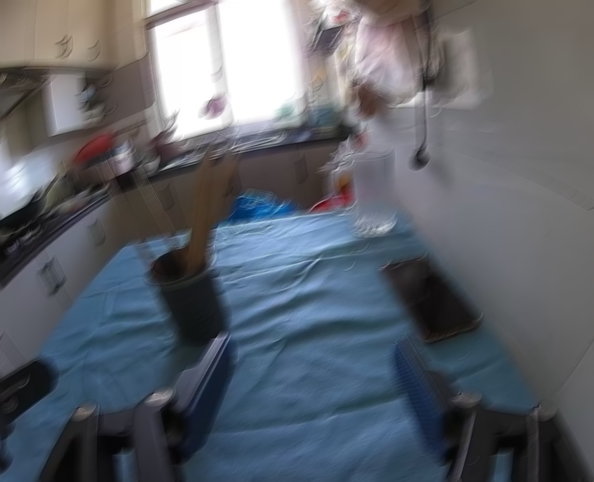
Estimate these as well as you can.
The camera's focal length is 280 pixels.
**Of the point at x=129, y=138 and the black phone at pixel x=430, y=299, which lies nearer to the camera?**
The black phone at pixel x=430, y=299.

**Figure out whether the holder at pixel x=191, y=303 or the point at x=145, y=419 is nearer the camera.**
The point at x=145, y=419.

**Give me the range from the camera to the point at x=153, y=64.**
About 5.6 ft.

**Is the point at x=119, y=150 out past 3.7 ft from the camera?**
Yes.

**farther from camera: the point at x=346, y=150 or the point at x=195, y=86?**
The point at x=195, y=86.

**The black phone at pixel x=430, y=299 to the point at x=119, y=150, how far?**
About 6.0 ft.

